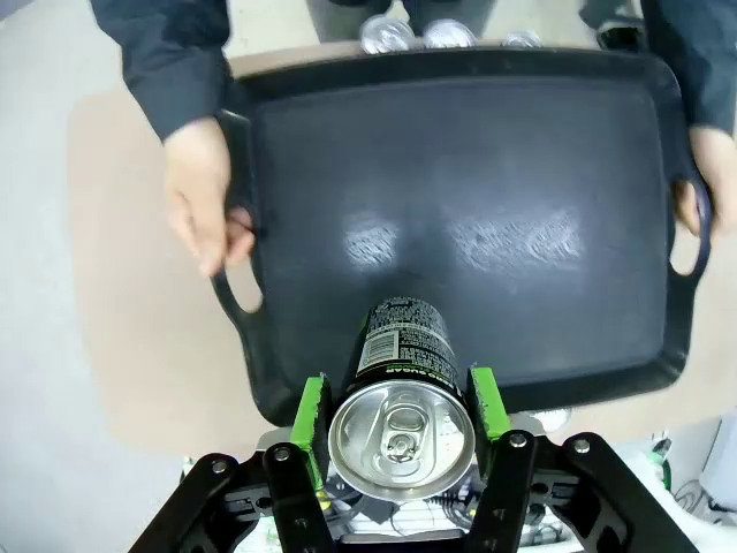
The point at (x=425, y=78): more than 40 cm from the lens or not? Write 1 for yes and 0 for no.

0

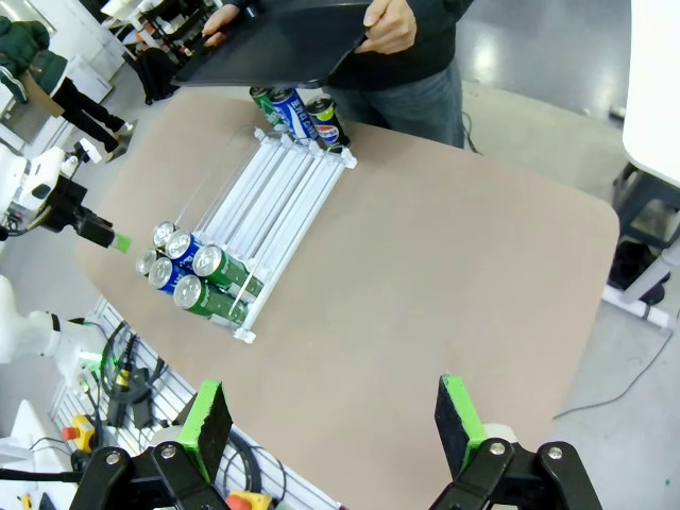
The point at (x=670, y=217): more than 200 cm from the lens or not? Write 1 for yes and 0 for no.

0

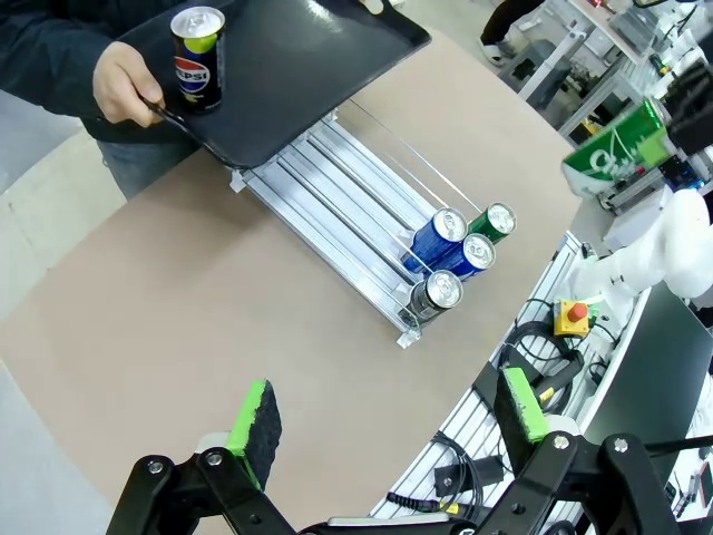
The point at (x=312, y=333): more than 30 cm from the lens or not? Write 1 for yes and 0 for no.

1

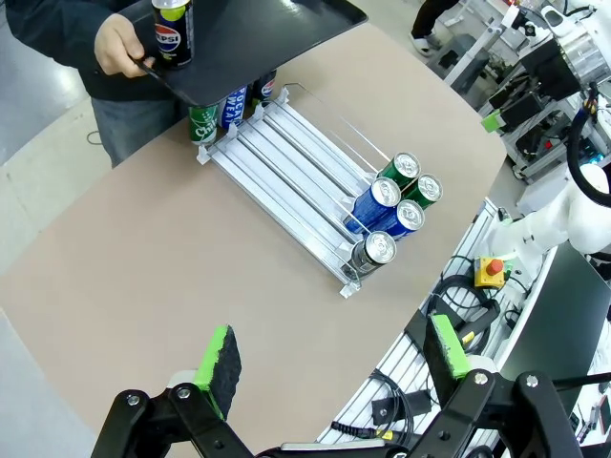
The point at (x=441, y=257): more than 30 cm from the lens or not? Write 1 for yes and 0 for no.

1

